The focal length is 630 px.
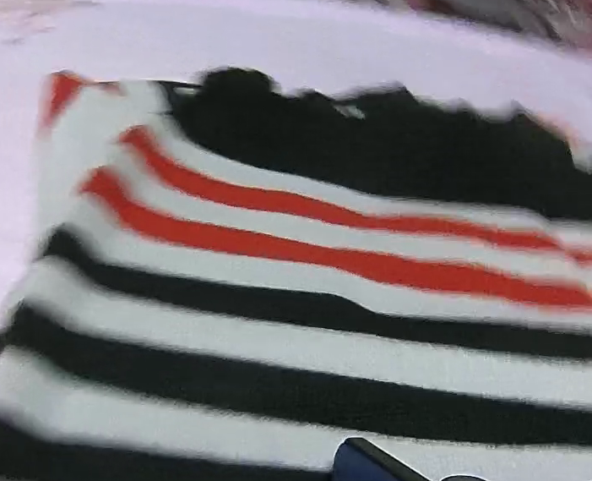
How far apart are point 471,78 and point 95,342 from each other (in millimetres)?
401

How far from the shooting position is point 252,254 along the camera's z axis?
239 mm

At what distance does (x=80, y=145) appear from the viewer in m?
0.273

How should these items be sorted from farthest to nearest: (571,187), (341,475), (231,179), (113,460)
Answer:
(571,187)
(231,179)
(113,460)
(341,475)

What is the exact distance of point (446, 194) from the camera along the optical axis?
0.328 m

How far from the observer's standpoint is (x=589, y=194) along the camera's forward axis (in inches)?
14.39

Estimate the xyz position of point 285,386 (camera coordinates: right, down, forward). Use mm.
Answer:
(-2, 45, 195)

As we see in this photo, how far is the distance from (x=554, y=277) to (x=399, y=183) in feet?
0.299

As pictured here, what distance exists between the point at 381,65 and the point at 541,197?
171 mm

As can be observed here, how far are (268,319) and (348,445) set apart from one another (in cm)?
8.0

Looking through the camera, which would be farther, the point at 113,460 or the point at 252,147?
the point at 252,147

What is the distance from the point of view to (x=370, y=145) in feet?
1.132

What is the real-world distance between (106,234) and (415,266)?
0.402ft

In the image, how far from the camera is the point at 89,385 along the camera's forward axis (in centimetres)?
17.9

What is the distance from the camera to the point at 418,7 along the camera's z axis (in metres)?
1.760

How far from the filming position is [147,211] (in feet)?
0.793

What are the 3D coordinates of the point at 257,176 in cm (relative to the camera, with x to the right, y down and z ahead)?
(-1.7, -2.9, 28.8)

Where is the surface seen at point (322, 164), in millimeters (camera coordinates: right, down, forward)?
(14, -37, 313)

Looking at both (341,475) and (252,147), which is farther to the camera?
(252,147)

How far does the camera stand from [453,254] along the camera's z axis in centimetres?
26.9

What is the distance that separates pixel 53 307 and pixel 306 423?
87mm

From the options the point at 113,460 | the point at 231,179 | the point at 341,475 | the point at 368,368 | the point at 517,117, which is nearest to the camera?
the point at 341,475

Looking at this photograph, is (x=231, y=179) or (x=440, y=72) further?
(x=440, y=72)
